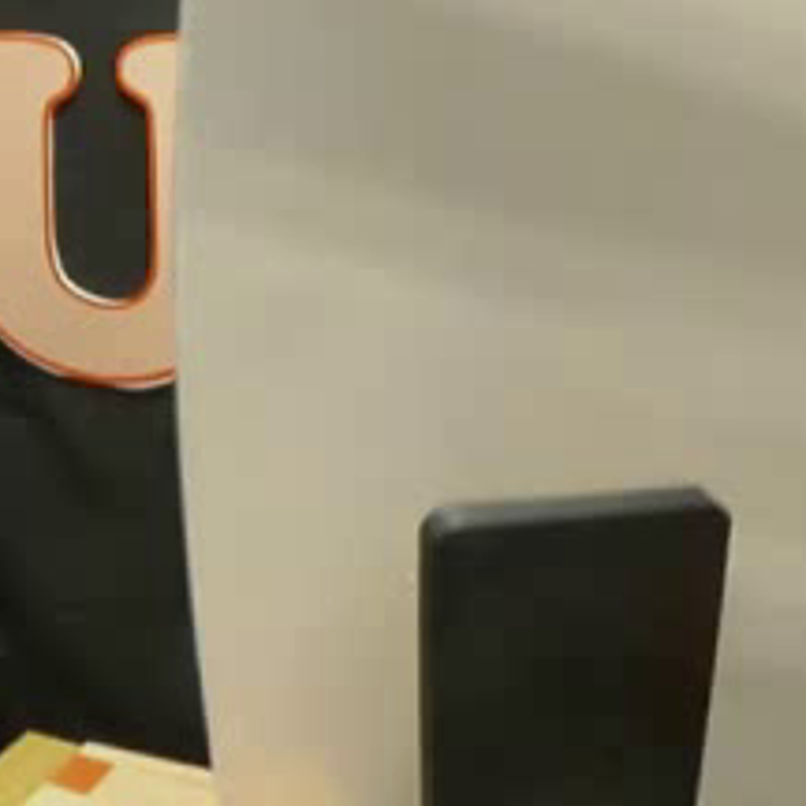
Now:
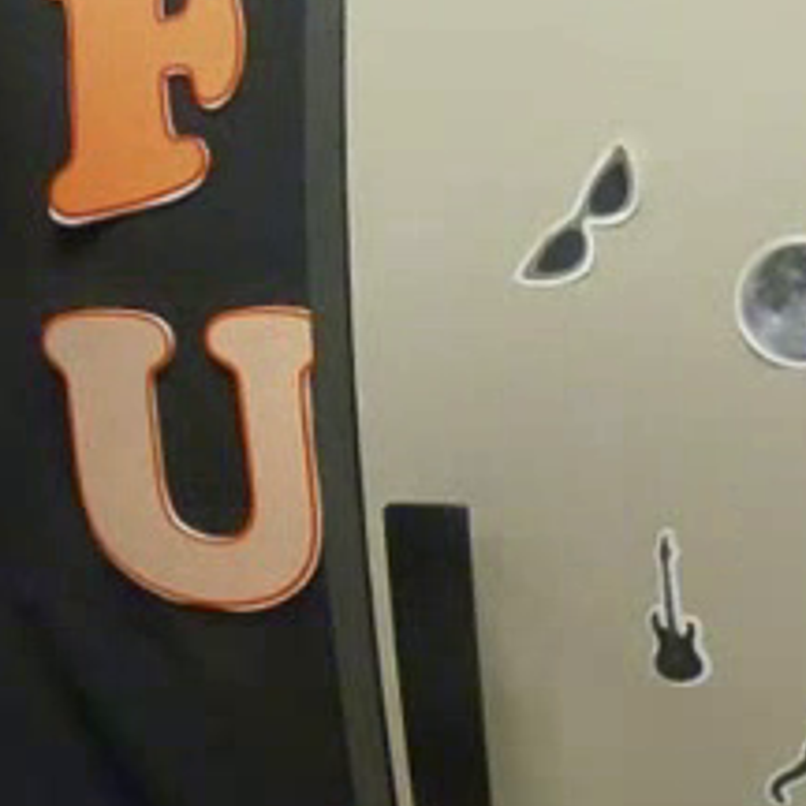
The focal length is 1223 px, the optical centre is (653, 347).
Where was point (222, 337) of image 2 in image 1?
[135, 66]
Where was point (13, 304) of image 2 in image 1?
out of view
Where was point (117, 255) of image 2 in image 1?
out of view
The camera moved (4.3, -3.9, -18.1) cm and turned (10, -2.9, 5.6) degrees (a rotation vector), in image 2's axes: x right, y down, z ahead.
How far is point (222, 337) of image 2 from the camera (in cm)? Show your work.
In image 1: (135, 66)
Lens distortion: too large to triangulate
Estimated depth: about 95.2 cm
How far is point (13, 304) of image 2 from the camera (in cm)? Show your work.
In image 1: out of view, so can't triangulate
Estimated depth: about 100.3 cm
